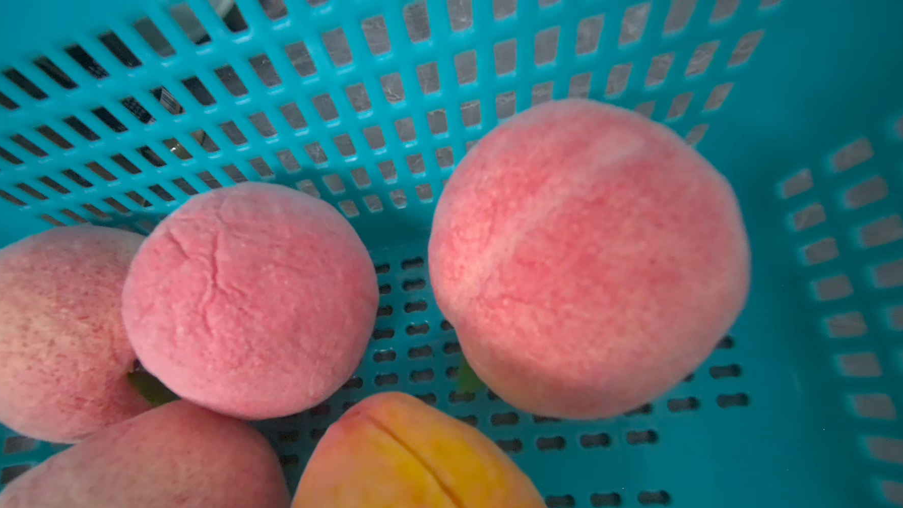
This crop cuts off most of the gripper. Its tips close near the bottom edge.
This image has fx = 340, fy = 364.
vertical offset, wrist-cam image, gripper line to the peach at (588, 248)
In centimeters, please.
6.7 centimetres up
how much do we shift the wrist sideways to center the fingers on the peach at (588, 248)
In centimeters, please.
3.3 centimetres right
